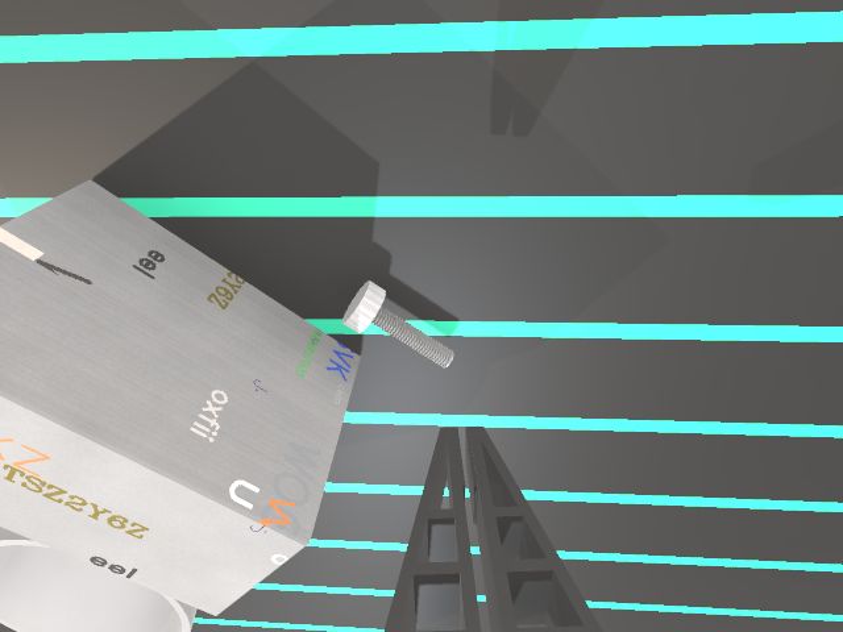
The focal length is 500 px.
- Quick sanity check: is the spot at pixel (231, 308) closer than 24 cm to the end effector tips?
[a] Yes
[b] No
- a
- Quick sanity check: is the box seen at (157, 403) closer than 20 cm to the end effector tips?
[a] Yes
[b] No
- a
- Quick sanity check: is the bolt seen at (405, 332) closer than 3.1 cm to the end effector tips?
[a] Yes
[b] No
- b
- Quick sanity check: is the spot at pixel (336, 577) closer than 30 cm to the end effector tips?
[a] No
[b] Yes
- b
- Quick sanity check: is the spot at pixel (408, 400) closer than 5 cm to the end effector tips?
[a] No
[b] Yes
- a
